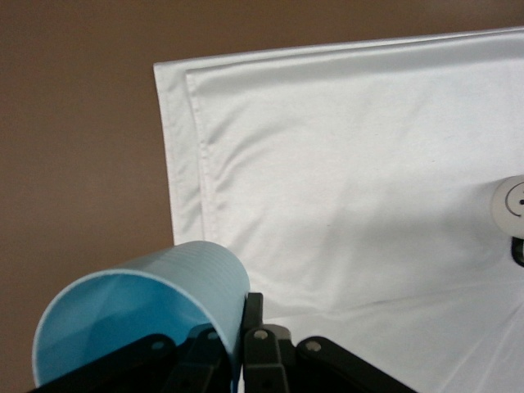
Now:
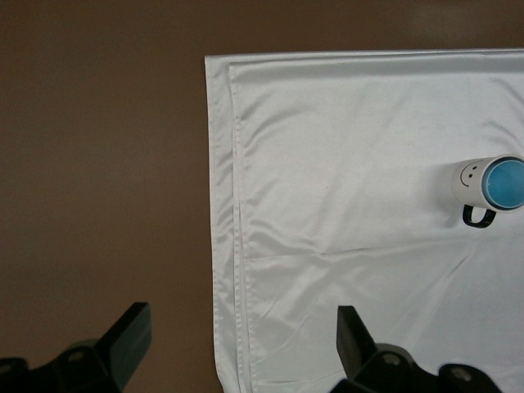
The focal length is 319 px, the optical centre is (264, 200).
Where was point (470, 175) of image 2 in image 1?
[521, 201]
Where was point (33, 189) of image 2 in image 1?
out of view
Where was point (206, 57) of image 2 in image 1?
[156, 65]
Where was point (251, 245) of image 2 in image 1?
hidden
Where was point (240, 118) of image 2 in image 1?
[206, 142]
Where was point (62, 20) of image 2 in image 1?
out of view
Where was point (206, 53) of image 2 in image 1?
[156, 59]
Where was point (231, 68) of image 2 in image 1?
[189, 77]
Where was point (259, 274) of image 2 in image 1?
hidden
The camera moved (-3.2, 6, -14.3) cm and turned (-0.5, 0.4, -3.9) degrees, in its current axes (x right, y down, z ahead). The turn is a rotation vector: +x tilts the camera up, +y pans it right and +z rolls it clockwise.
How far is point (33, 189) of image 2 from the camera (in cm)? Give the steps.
In image 1: out of view, so can't triangulate
Depth by eye ≈ 58.3 cm
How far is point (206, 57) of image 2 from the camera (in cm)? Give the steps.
In image 1: (156, 65)
Lens distortion: small
Corrected for the turn = (156, 65) rotated by (0.5, -0.4, 3.9) degrees = (163, 54)
Shift in x = 163 − 206 = -43 px
Pixels from centre = 163 − 264 = -101 px
Depth = (focal length × move right − pixels from centre × move ahead) / shift = (319 × (-3.2) − (-101) × (-14.3)) / (-43) = (-1020.8 − 1444.3) / (-43) = -2465.1 / (-43) = 57.3 cm
